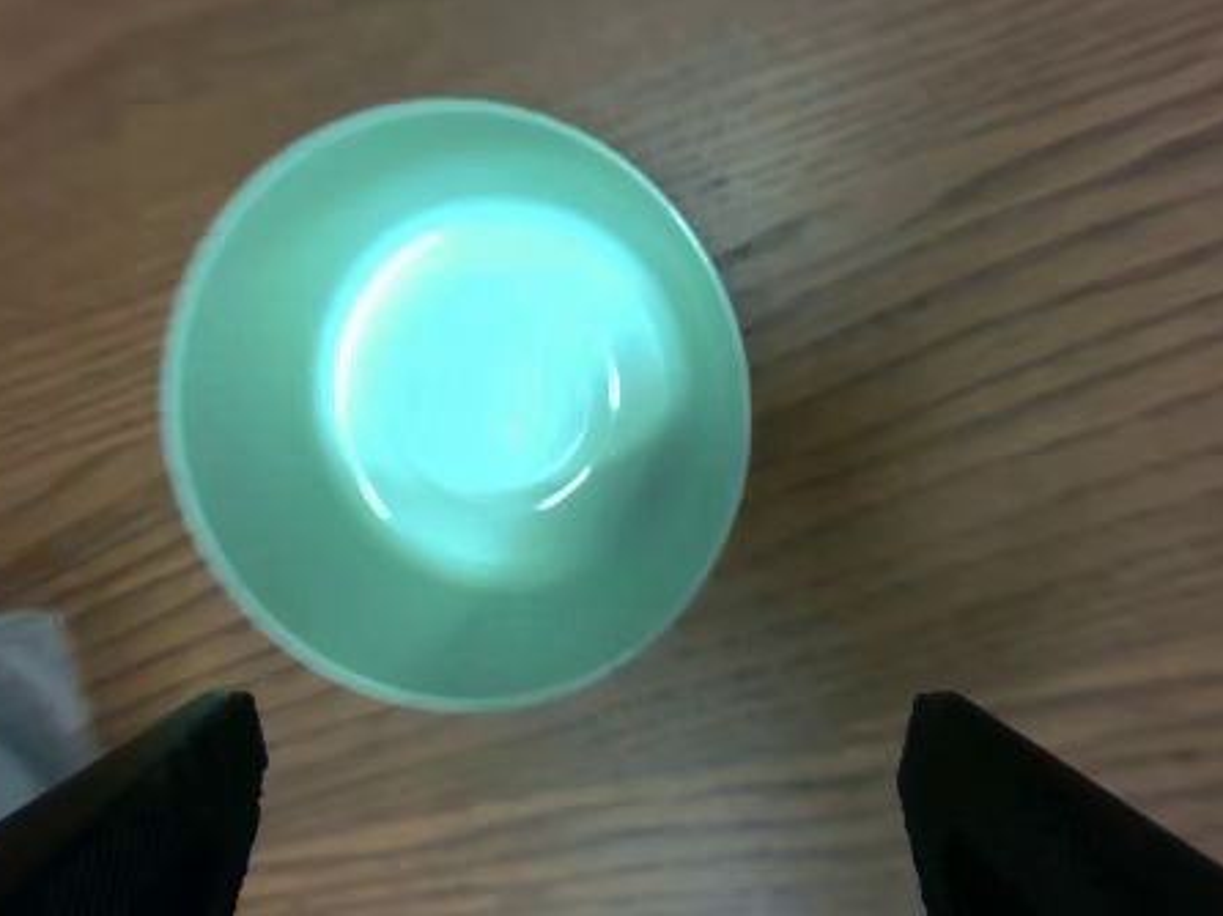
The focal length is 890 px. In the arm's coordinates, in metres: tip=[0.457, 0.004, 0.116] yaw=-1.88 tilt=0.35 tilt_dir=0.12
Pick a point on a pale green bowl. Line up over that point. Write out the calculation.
Pale green bowl: pixel (456, 407)
Where the gripper would land: (644, 515)
Gap right in the image ~ -0.048 m
Gap up in the image ~ 0.023 m
Image right, in the arm's axes = (cos(yaw), sin(yaw)) = (cos(-1.88), sin(-1.88)) = (-0.304, -0.953)
Image up, in the arm's axes = (-sin(yaw), cos(yaw)) = (0.953, -0.304)
Move = gap right * image right + gap up * image up = -0.048 * (-0.304, -0.953) + 0.023 * (0.953, -0.304) = (0.037, 0.039) m
Target = tip + move = (0.457, 0.004) + (0.037, 0.039) = (0.494, 0.043) m
Length of the move = sqrt(0.037**2 + 0.039**2) = 0.054 m
Lined up before the move (within 0.02 m)? 0.054 >= 0.02, so no
